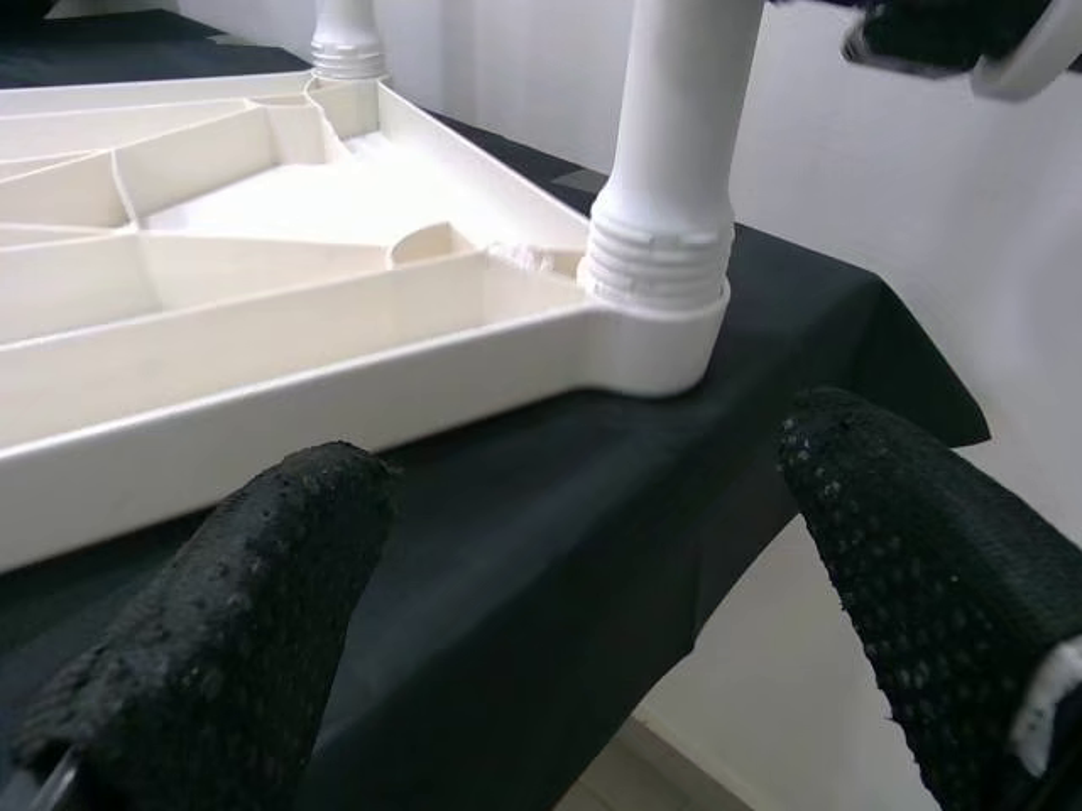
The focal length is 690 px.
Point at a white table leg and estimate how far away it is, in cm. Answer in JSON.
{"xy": [347, 49], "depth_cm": 48.0}
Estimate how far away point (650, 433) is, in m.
0.262
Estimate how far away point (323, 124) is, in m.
0.434
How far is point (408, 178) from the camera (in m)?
0.427
